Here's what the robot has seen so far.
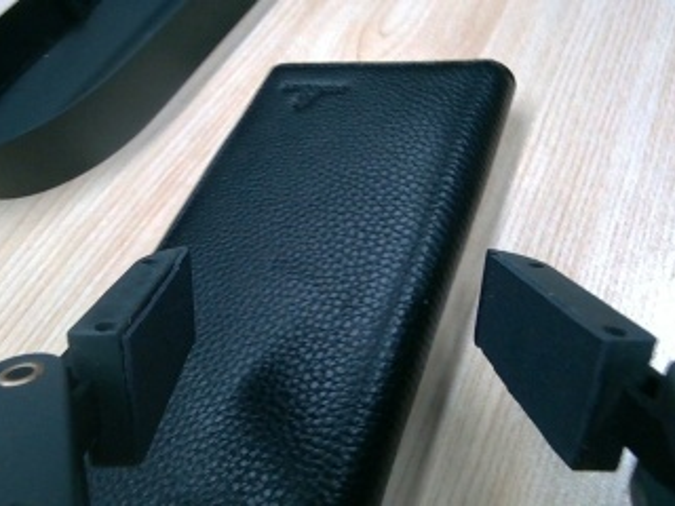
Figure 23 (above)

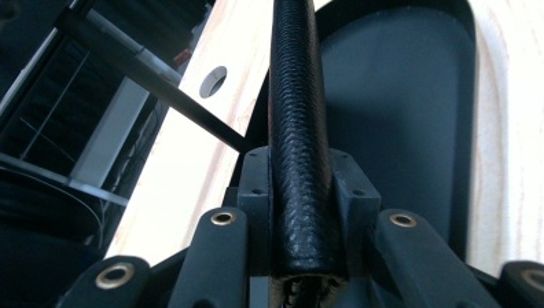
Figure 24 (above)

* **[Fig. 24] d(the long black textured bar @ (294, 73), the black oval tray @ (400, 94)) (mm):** 121
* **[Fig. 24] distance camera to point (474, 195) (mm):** 159
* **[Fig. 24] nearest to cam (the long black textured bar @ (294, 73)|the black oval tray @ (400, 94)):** long black textured bar
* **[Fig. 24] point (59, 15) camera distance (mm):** 136
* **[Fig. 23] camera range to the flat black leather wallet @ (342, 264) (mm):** 126
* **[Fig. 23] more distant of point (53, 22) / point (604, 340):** point (53, 22)
